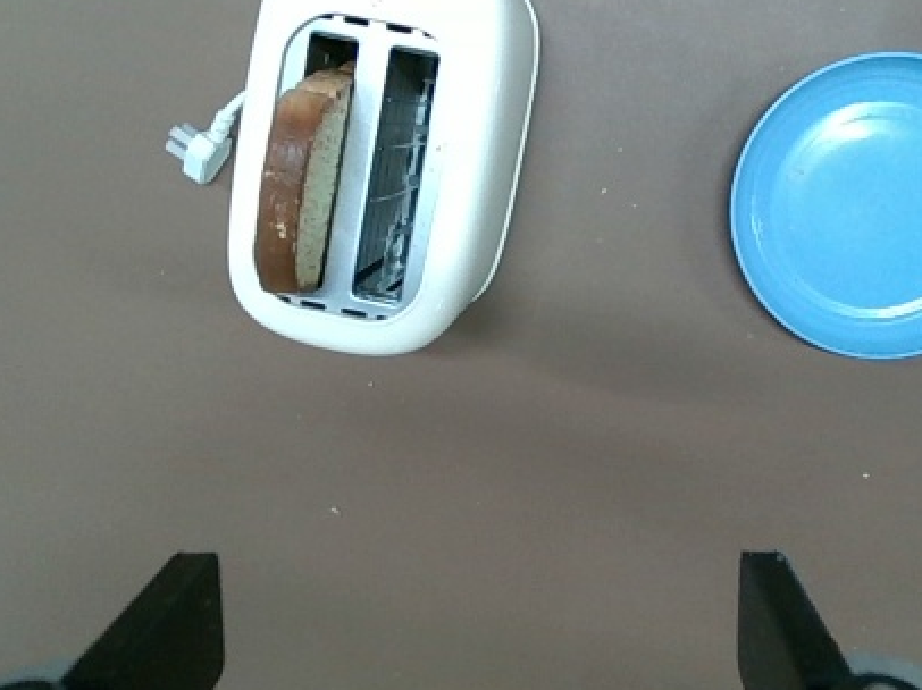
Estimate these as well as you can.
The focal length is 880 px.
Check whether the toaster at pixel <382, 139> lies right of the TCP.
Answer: no
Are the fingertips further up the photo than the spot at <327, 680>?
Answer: Yes.
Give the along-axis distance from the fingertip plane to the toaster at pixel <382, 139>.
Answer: Close to 29.6 centimetres.
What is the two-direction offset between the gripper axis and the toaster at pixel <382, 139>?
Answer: Move 7.0 centimetres to the left and 8.8 centimetres up.
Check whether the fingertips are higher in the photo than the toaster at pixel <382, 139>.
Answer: No.
